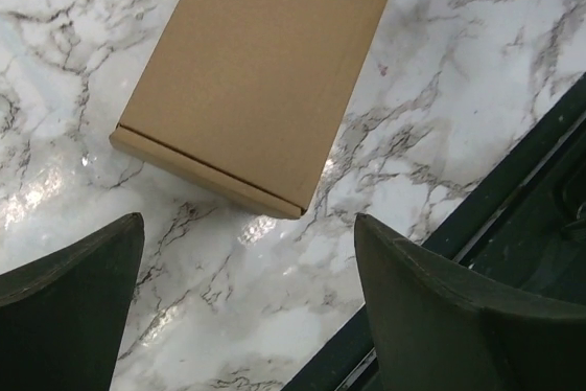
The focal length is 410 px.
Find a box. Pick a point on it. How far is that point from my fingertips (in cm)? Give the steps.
Where the fingertips would meet: pixel (247, 225), depth ≈ 14.9 cm
Box: pixel (237, 105), depth ≈ 18.0 cm
Ahead = object depth - fingertip depth = 18.0 - 14.9 = 3.1 cm
Right of the fingertips ≈ -0.6 cm
Down from the fingertips ≈ -4.9 cm
Distance = sqrt(ahead^2 + right^2 + down^2) = sqrt(3.1^2 + (-0.6)^2 + (-4.9)^2) = 5.8 cm
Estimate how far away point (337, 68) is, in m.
0.20
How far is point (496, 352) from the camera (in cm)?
6.0
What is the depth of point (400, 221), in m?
0.27
